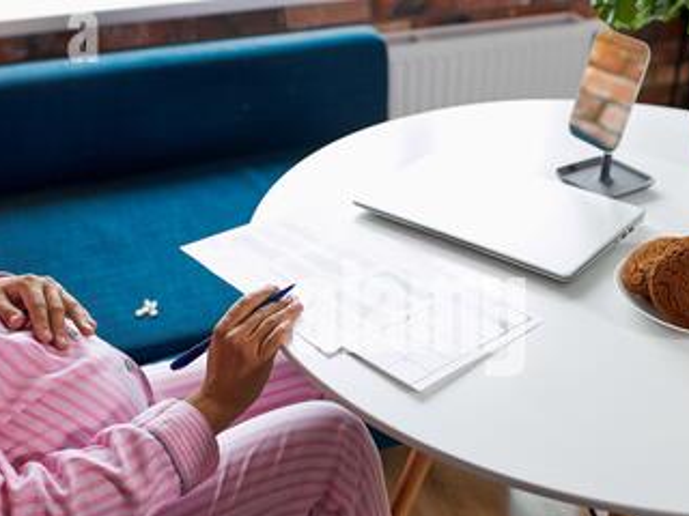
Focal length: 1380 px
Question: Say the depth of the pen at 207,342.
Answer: Maybe 138 cm.

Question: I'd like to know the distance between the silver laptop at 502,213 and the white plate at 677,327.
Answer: It comes to 26 cm.

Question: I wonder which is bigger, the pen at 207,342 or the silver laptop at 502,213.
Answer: the silver laptop

